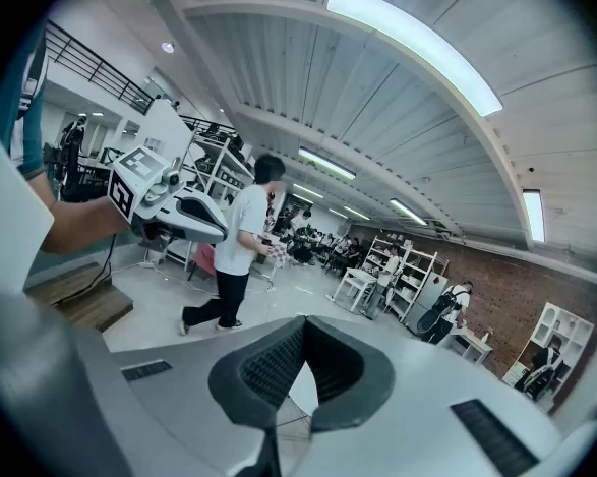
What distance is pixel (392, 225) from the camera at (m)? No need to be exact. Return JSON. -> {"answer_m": 8.6}
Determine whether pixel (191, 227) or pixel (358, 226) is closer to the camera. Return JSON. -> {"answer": "pixel (191, 227)"}
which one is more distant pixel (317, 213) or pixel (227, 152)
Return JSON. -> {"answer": "pixel (317, 213)"}
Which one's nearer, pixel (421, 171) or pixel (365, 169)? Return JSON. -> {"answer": "pixel (421, 171)"}
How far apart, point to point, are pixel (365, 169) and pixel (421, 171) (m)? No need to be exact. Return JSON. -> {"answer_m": 1.6}
